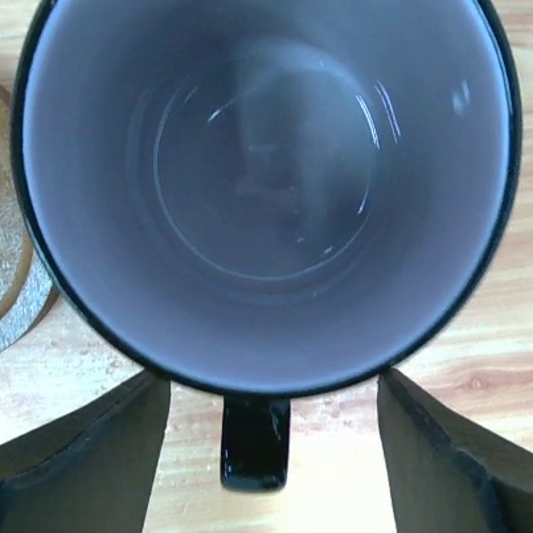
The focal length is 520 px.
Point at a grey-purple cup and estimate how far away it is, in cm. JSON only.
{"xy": [266, 185], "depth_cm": 17.2}
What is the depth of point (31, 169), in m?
0.087
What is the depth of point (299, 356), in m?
0.109
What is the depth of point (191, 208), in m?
0.169
